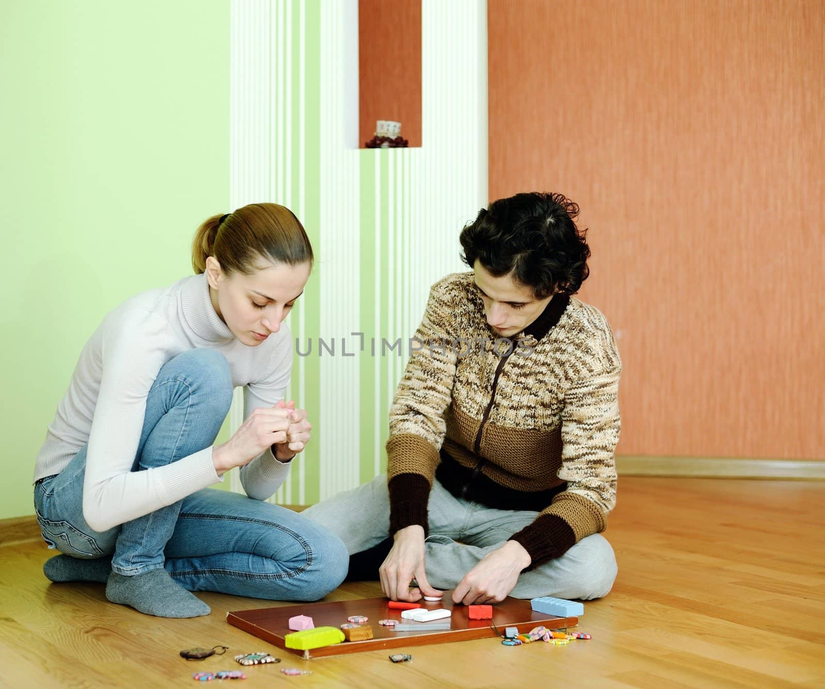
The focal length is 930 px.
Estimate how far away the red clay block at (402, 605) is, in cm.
154.6
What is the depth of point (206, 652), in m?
1.333
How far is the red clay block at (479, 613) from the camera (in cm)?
150.4
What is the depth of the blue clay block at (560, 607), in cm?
155.7
